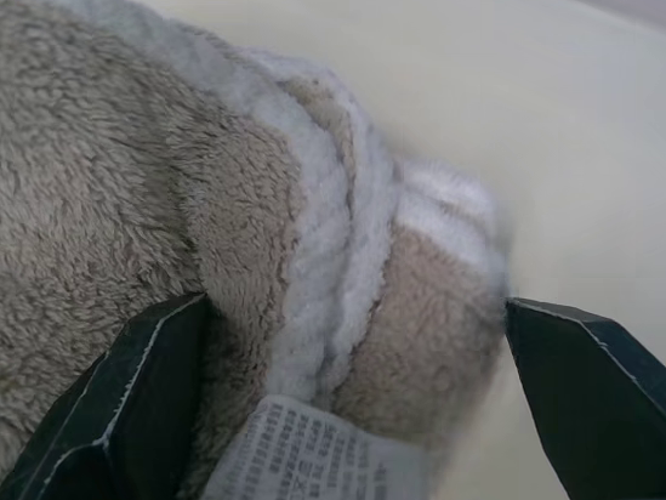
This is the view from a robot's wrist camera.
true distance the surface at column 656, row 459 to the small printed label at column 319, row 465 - 4.7 cm.
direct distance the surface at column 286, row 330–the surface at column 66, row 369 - 3.9 cm.
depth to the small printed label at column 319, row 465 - 7.6 cm.
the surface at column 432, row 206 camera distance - 10.1 cm.
